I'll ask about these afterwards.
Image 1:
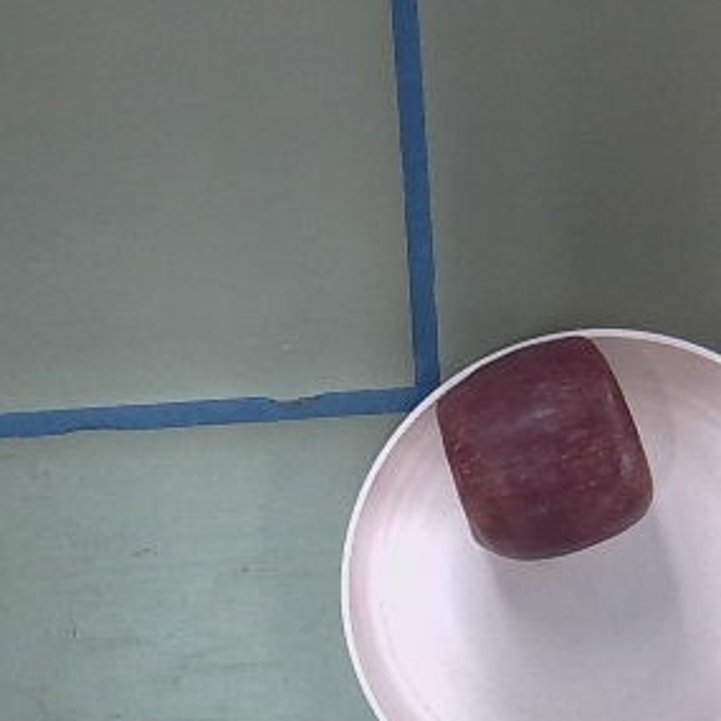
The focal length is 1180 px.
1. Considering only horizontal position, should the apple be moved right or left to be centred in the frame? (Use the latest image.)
left
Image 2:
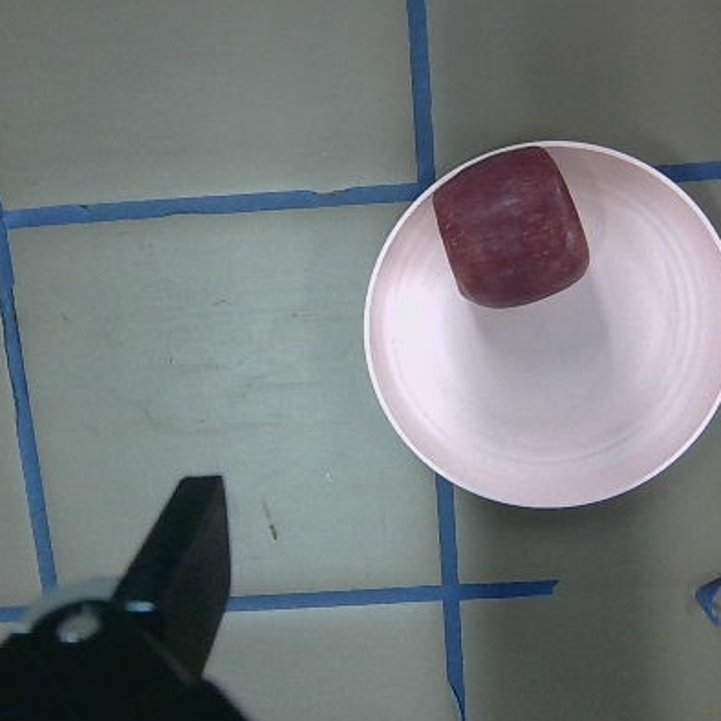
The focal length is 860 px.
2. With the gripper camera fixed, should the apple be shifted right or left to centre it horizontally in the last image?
left
